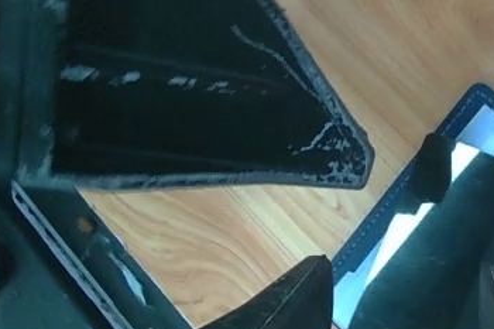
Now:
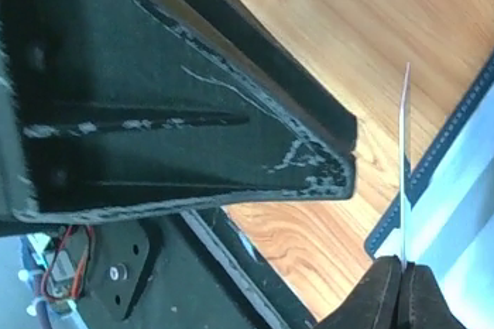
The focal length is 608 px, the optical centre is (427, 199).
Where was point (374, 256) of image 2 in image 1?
hidden
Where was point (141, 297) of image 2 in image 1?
out of view
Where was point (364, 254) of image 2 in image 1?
hidden
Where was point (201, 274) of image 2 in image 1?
[67, 314]
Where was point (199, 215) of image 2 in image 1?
[71, 242]
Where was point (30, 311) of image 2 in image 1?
out of view
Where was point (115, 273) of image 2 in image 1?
out of view
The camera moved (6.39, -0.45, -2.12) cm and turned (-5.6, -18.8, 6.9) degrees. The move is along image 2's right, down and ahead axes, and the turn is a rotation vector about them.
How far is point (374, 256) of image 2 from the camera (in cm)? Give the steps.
Match in image 1: hidden, so can't triangulate
Estimated depth: about 25.2 cm
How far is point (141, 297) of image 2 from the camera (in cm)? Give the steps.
Match in image 1: out of view, so can't triangulate
Estimated depth: about 36.0 cm
